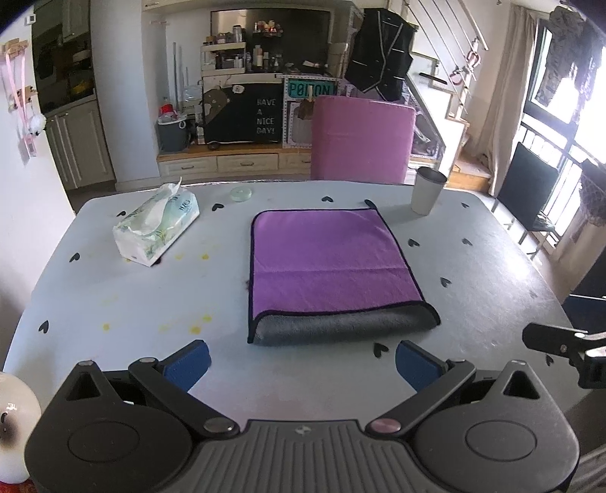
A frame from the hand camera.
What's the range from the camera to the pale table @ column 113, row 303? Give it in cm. 40.8 cm.
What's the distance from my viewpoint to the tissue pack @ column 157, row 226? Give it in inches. 18.1 in.
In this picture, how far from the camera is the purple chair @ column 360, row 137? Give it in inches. 69.2 in.
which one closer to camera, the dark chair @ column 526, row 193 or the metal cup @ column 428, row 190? The metal cup.
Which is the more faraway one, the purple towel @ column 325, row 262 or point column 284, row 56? Point column 284, row 56.
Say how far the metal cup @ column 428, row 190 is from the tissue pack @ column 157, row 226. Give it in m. 0.581 m.
